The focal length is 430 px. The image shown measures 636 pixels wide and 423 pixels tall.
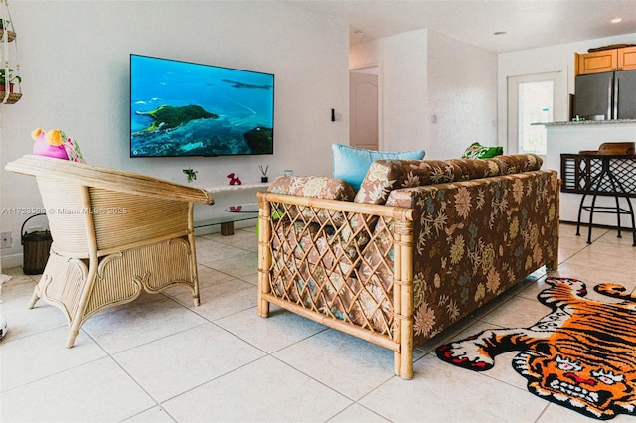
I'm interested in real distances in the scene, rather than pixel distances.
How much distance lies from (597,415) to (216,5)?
170 inches

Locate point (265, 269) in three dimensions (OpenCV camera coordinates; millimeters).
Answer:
(-258, 288, 2119)

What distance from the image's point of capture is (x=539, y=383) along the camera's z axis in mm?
1521

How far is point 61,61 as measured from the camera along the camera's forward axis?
3.29m

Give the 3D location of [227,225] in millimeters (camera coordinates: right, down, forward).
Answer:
(-906, 144, 4266)

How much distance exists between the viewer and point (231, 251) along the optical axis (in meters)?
3.61

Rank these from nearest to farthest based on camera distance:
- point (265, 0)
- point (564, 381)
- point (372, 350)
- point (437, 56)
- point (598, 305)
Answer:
point (564, 381) → point (372, 350) → point (598, 305) → point (265, 0) → point (437, 56)

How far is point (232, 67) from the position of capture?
4379 millimetres

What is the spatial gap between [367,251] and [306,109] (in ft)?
12.2

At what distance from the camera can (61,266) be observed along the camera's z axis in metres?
2.05

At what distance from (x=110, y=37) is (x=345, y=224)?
2967mm

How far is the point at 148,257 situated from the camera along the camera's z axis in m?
2.12

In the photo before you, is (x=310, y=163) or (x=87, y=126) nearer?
(x=87, y=126)

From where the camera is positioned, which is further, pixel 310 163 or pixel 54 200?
pixel 310 163

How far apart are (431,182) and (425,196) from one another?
0.62 ft

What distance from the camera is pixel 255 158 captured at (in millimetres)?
4680

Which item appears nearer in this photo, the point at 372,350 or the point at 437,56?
the point at 372,350

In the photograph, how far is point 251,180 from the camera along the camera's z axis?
184 inches

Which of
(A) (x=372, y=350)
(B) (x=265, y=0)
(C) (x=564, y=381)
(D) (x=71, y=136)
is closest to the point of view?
(C) (x=564, y=381)

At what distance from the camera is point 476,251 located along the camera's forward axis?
1.95 m

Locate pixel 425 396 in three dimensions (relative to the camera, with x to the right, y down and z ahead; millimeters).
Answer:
(368, 633, 1463)

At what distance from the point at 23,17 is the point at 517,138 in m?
7.32

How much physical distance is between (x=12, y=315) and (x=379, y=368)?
1909 millimetres
